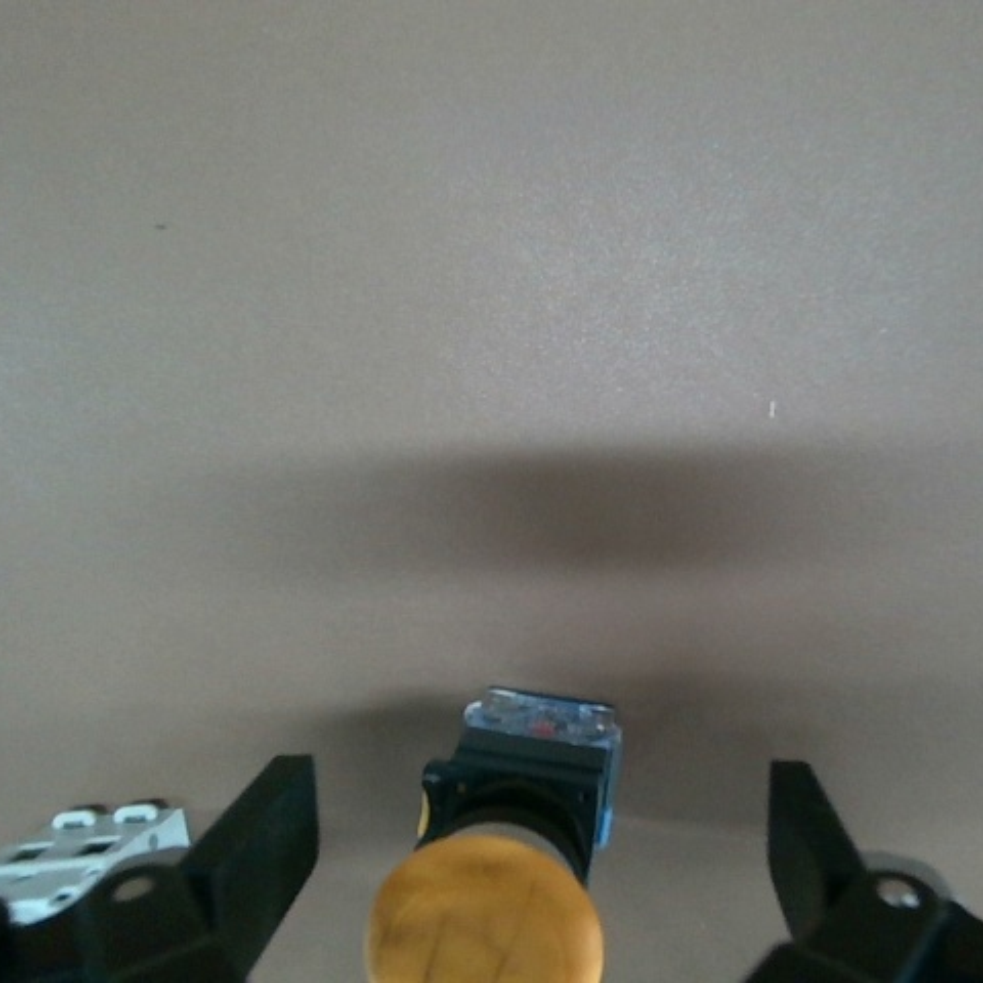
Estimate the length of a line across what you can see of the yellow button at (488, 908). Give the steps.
Actual span ~ 3.6 cm
Edges: (371, 908), (594, 908)
Apparent span = 594 - 371 = 223 px
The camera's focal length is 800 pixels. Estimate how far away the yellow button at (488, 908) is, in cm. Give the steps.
Depth = focal length * actual span / apparent span = 800 * 3.6 / 223 = 12.9 cm
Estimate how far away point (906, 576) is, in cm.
19.1
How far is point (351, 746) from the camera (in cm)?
20.3
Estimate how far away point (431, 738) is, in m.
0.20
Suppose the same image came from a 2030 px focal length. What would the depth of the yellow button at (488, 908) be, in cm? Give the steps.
Depth = focal length * actual span / apparent span = 2030 * 3.6 / 223 = 32.8 cm
